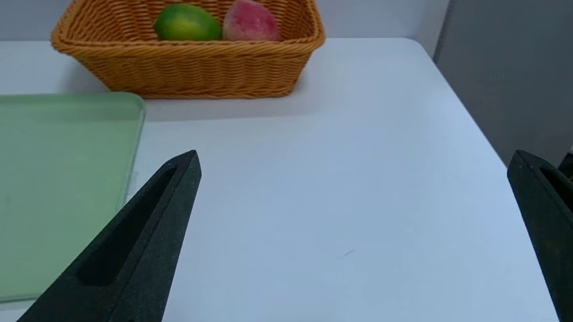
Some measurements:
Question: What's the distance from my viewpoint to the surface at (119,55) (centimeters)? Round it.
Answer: 43

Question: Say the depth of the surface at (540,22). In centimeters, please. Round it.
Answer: 71

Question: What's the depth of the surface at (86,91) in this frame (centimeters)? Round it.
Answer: 51

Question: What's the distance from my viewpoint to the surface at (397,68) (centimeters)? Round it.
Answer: 58

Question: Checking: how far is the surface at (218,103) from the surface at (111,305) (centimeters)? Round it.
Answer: 45

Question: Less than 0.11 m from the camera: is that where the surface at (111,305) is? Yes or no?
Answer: Yes.

